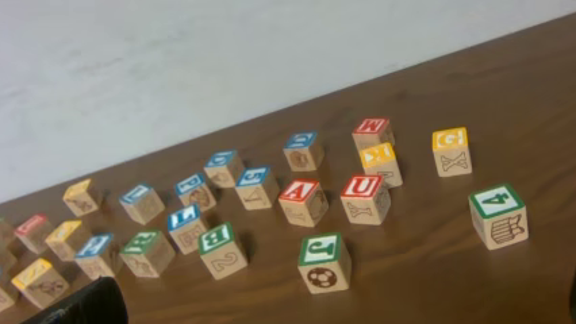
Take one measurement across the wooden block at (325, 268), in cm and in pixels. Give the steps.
Actual size ≈ 4.1 cm
Opposite edges: (321, 235), (328, 291)
Size in the image = sqrt((328 - 321)^2 + (291 - 235)^2) = 56 px
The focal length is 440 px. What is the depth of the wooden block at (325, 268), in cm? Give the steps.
Distance = focal length * actual size / size in the image = 440 * 4.1 / 56 = 32.2 cm
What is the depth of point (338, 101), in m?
0.594
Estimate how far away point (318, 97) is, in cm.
62.7
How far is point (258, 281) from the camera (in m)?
0.355
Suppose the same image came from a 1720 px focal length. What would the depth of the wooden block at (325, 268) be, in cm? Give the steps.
Distance = focal length * actual size / size in the image = 1720 * 4.1 / 56 = 125.9 cm
